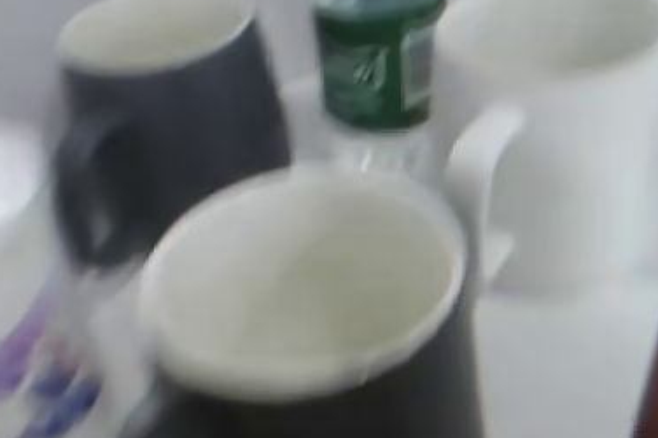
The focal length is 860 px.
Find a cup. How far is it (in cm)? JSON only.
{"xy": [175, 116], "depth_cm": 30.5}
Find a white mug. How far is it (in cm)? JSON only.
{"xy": [553, 60], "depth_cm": 31.7}
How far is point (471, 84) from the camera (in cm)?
26.6
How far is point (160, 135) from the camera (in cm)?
30.7
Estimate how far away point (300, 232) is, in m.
0.24
